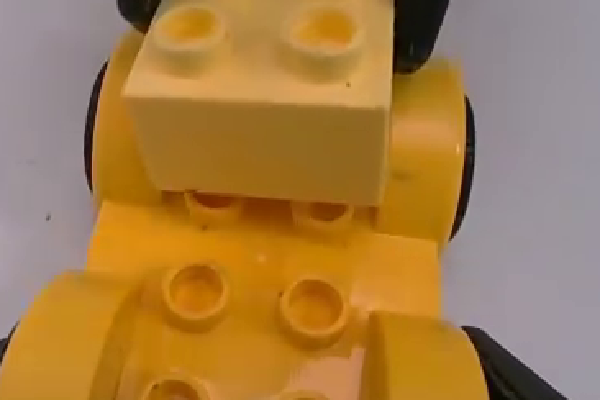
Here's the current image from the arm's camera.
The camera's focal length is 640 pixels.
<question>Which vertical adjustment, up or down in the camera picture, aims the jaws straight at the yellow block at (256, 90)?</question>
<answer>Camera frame says up.</answer>
